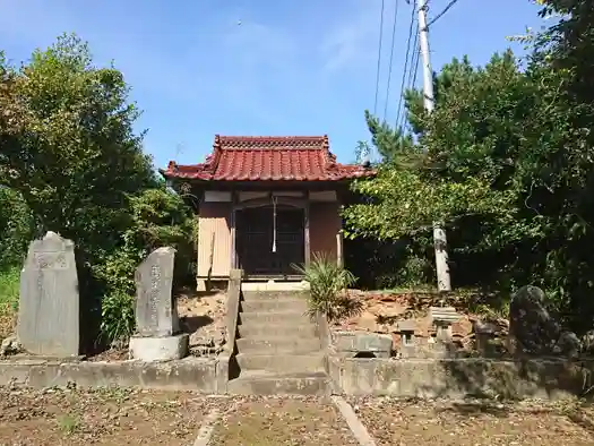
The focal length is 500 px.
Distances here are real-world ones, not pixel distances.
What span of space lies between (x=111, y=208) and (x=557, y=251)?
8.79m

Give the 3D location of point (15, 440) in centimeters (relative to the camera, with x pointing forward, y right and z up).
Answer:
(517, -298, -231)

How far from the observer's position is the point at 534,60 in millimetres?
8008

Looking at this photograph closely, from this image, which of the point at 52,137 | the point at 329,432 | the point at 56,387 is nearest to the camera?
the point at 329,432

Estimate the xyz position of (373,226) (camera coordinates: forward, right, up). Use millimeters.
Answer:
(10523, 1600, -82)

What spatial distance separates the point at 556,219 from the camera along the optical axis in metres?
8.87

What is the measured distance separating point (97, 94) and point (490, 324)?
9207mm

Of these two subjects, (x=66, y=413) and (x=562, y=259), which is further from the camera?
(x=562, y=259)

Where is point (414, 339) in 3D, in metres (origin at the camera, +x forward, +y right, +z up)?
(8.81, 2.05, -2.02)

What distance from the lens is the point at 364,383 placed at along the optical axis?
7353 mm

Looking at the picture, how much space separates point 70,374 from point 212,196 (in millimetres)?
6486

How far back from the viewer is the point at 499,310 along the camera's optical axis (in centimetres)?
976

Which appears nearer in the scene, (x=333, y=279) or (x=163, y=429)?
(x=163, y=429)

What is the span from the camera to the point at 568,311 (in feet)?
28.0

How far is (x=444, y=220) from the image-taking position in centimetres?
1018

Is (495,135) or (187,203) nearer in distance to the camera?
(495,135)

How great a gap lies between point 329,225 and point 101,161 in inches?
236

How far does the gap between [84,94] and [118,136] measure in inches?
52.5

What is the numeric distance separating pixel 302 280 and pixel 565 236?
572 cm

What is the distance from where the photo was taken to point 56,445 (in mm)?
5056

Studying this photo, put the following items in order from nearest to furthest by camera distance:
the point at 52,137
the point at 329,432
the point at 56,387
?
the point at 329,432, the point at 56,387, the point at 52,137

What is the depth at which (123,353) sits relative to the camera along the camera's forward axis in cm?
840

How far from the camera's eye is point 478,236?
37.4 feet
